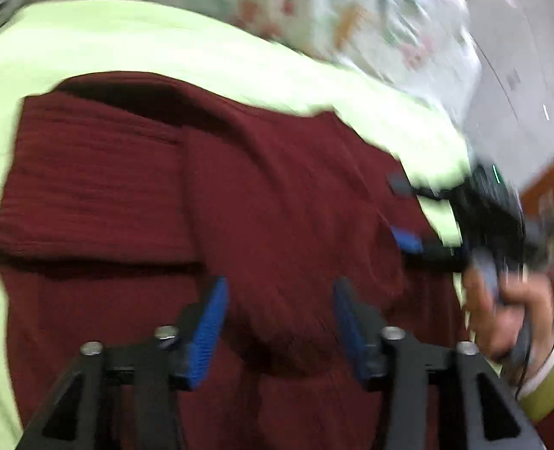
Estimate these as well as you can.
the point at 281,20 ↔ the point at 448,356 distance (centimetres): 52
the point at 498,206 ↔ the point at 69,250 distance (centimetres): 33
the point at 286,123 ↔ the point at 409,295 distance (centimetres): 24
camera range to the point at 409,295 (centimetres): 26
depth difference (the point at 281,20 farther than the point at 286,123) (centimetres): 9
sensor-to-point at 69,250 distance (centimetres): 13
